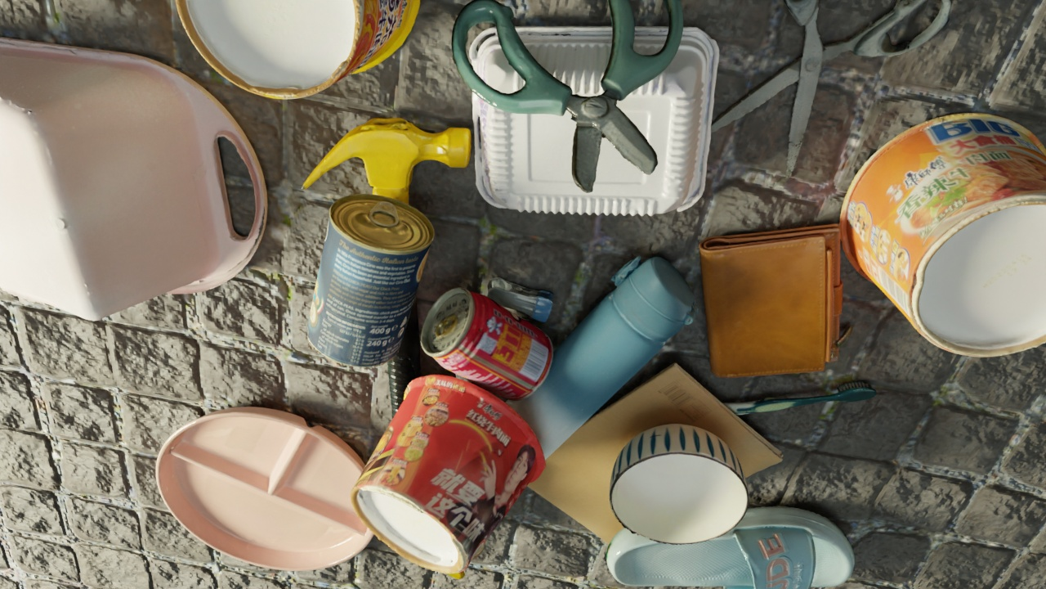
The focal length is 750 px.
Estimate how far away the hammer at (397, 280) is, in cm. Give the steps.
Edges: (459, 126), (393, 409)
True span across the line of sight ≈ 24.4 cm
Span in the image = sqrt((459 - 393)^2 + (409 - 126)^2) = 291 px
Distance from the camera = focal length * true span / span in the image = 750 * 24.4 / 291 = 62.9 cm
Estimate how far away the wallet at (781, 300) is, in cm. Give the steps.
Edges: (771, 230), (771, 375)
True span across the line of sight ≈ 11.7 cm
Span in the image = 375 - 230 = 145 px
Distance from the camera = focal length * true span / span in the image = 750 * 11.7 / 145 = 60.5 cm
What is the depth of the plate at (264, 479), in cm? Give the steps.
Edges: (156, 472), (362, 472)
True span across the line of sight ≈ 21.3 cm
Span in the image = 362 - 156 = 206 px
Distance from the camera = focal length * true span / span in the image = 750 * 21.3 / 206 = 77.5 cm
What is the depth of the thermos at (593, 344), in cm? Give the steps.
Edges: (525, 420), (680, 272)
True span across the line of sight ≈ 18.1 cm
Span in the image = sqrt((680 - 525)^2 + (420 - 272)^2) = 214 px
Distance from the camera = focal length * true span / span in the image = 750 * 18.1 / 214 = 63.4 cm
